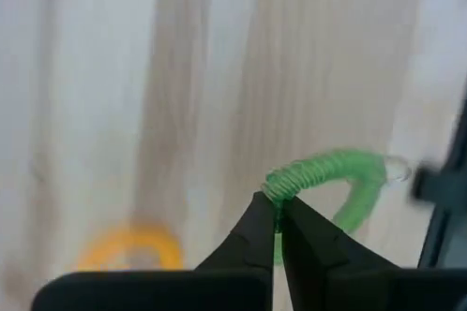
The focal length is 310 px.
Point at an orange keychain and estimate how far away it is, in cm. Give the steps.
Position in the image: (127, 241)
Endpoints: (89, 248), (179, 247)
Span in the image = √((179 − 89)² + (248 − 247)²) = 90 px
True span ≈ 4.5 cm
Depth = focal length × true span / span in the image = 310 × 4.5 / 90 = 15.5 cm
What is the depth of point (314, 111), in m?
0.166
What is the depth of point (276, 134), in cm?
16.4
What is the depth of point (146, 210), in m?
0.158
